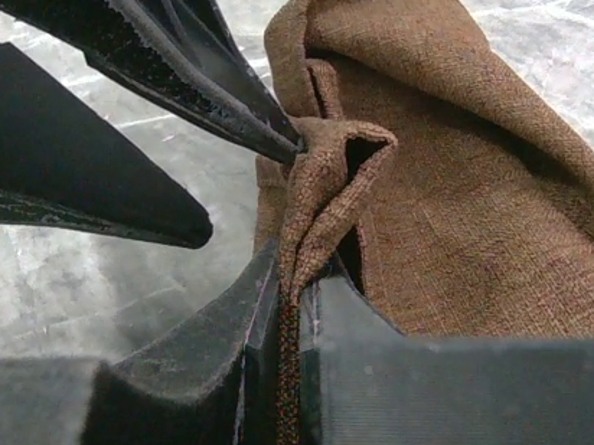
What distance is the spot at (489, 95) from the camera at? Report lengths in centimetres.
Roughly 16.3 centimetres.
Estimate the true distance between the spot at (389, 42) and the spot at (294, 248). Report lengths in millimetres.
Roughly 76 millimetres.
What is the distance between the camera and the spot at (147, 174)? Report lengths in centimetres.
Roughly 15.6 centimetres.
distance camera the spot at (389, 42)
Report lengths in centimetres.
Roughly 17.0 centimetres.
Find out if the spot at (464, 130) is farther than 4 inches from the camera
Yes.
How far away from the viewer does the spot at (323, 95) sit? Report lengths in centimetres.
Roughly 16.9 centimetres.
